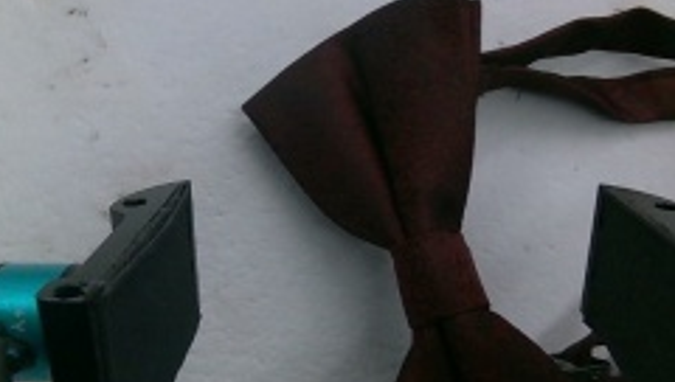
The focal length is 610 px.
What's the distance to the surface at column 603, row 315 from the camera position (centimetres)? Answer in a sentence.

The surface at column 603, row 315 lies at roughly 9.9 centimetres from the camera.

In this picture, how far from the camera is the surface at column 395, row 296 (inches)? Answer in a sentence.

The depth of the surface at column 395, row 296 is 5.6 inches.

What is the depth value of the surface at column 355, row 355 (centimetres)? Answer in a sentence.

The estimated depth of the surface at column 355, row 355 from the camera is 13.8 centimetres.

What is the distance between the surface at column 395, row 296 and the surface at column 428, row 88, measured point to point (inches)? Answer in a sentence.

The Euclidean distance from the surface at column 395, row 296 to the surface at column 428, row 88 measures 2.1 inches.

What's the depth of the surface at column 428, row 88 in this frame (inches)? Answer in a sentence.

The estimated depth of the surface at column 428, row 88 from the camera is 4.5 inches.

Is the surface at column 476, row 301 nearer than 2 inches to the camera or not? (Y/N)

N.

